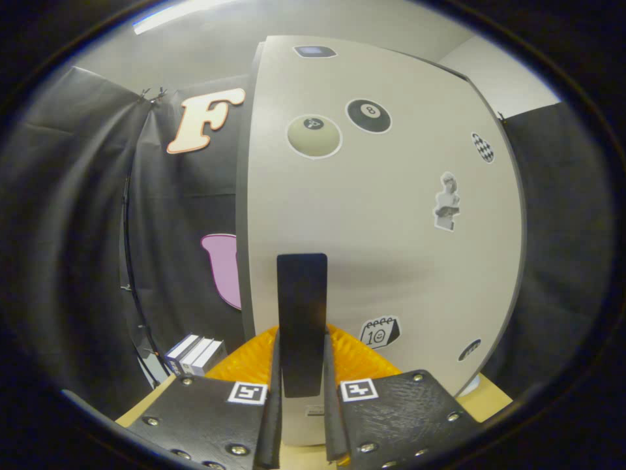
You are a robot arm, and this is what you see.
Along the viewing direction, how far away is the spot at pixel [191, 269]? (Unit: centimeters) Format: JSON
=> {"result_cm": 59.0}
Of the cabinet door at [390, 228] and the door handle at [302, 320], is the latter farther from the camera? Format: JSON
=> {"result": false}
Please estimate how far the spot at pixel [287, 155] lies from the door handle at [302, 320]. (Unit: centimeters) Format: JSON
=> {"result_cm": 13.9}
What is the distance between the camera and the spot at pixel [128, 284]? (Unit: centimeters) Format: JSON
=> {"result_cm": 50.8}
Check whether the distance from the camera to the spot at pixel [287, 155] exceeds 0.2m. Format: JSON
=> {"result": false}
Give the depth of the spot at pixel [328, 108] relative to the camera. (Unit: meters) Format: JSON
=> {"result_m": 0.160}
